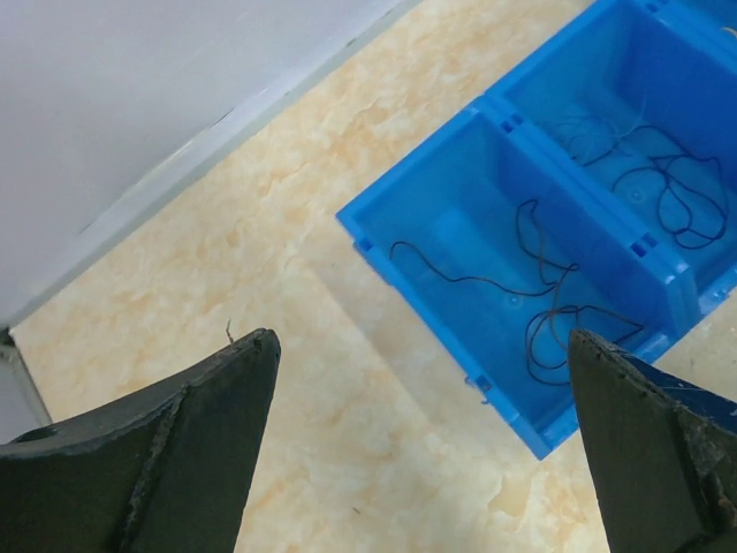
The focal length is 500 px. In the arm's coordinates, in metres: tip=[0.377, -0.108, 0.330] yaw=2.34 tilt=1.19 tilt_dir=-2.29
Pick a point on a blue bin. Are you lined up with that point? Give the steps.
Blue bin: at (441, 224)
Spot straight below the gripper: (485, 395)
Gap right in the picture ≈ -0.046 m
Gap up in the picture ≈ 0.171 m
Picture right, in the arm's axes = (cos(yaw), sin(yaw)) = (cos(2.34), sin(2.34)) = (-0.696, 0.718)
Picture up, in the arm's axes = (-sin(yaw), cos(yaw)) = (-0.718, -0.696)
Move = gap right × picture right + gap up × picture up = -0.046 × (-0.696, 0.718) + 0.171 × (-0.718, -0.696) = (-0.091, -0.152) m
Goal = tip + move = (0.377, -0.108) + (-0.091, -0.152) = (0.286, -0.260) m
Distance to move = √((-0.091)² + (-0.152)²) = 0.177 m
Lined up (within 0.02 m)? 0.177 ≥ 0.02, so no
